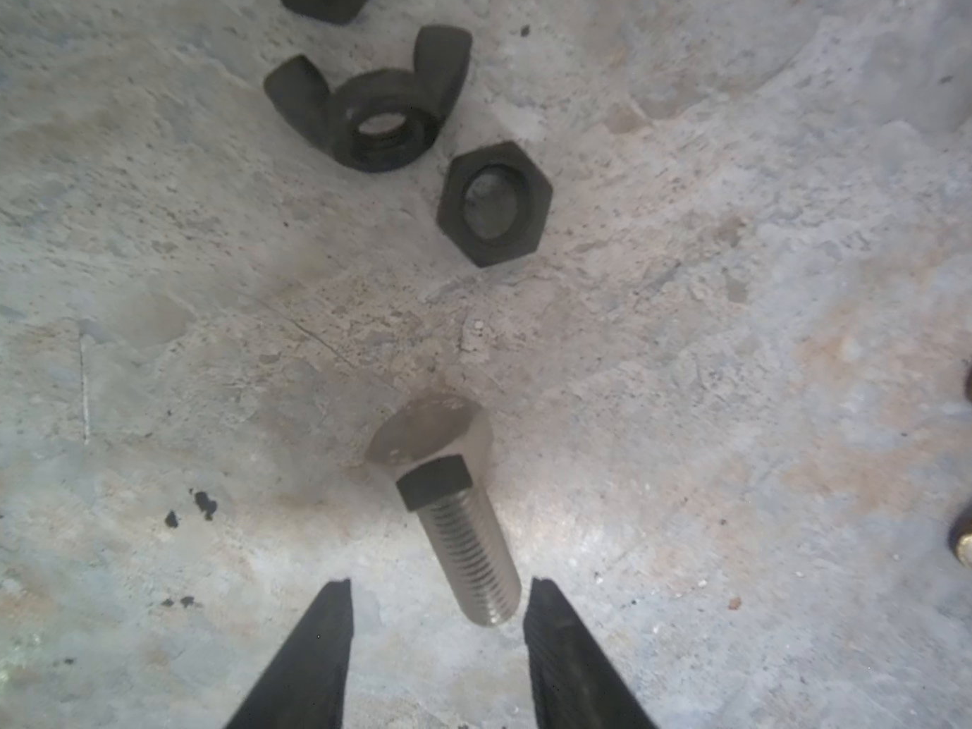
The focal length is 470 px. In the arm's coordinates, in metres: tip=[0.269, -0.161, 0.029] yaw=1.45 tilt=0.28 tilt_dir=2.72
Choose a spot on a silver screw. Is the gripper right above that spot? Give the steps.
Silver screw: at (450, 505)
Where the gripper would land: (435, 574)
Error right in the image: about 0.003 m
Error up in the image: about 0.017 m
Image right, in the arm's axes = (cos(yaw), sin(yaw)) = (cos(1.45), sin(1.45)) = (0.121, 0.993)
Image up, in the arm's axes = (-sin(yaw), cos(yaw)) = (-0.993, 0.121)
Move = error right * image right + error up * image up = 0.003 * (0.121, 0.993) + 0.017 * (-0.993, 0.121) = (-0.017, 0.005) m
New position = tip + move = (0.269, -0.161) + (-0.017, 0.005) = (0.252, -0.156) m
Length of the move = sqrt((-0.017)^2 + 0.005^2) = 0.018 m
Lined up (within 0.02 m)? 0.018 < 0.02, so yes
